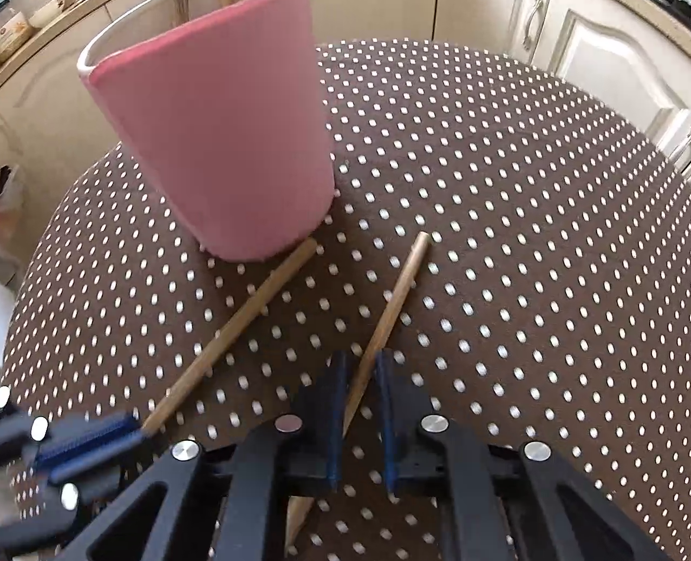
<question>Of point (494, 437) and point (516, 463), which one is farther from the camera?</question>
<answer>point (494, 437)</answer>
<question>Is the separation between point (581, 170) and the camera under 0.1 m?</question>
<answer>No.</answer>
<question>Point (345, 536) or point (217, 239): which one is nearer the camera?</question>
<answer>point (345, 536)</answer>
